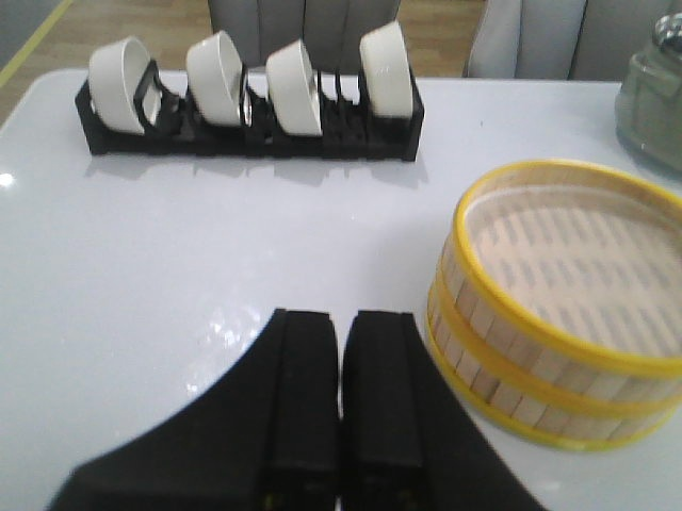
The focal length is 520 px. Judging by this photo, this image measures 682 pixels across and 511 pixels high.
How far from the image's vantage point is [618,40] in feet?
3.198

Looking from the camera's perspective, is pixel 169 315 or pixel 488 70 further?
pixel 488 70

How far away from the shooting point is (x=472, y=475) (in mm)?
70

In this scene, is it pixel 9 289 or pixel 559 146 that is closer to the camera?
pixel 9 289

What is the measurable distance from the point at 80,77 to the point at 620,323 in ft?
2.488

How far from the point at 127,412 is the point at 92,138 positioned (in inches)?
14.04

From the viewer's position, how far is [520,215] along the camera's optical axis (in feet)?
1.513

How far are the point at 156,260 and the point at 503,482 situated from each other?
0.498m

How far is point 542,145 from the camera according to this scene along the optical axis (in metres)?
0.722

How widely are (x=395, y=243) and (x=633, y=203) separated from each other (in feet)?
0.739

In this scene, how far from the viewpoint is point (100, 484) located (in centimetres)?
6.1

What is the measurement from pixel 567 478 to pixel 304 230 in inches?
13.02

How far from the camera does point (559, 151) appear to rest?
71.1 cm

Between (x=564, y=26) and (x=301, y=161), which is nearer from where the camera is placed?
(x=301, y=161)

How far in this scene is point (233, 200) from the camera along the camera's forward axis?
23.44 inches

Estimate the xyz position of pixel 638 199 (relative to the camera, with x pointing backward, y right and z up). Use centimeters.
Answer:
(-46.2, 26.1, 2.8)

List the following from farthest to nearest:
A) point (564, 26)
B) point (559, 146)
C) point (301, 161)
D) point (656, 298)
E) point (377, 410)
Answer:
point (564, 26)
point (559, 146)
point (301, 161)
point (656, 298)
point (377, 410)

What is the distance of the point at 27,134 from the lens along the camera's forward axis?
0.656 meters

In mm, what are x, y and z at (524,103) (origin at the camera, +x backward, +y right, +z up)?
(-804, 280, 196)

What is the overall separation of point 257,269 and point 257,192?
0.122 metres

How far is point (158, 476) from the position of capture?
0.063m

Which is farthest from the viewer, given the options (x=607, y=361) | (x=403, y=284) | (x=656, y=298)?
(x=403, y=284)

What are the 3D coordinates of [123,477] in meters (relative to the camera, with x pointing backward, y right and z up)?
(-0.062, -0.026, -0.029)
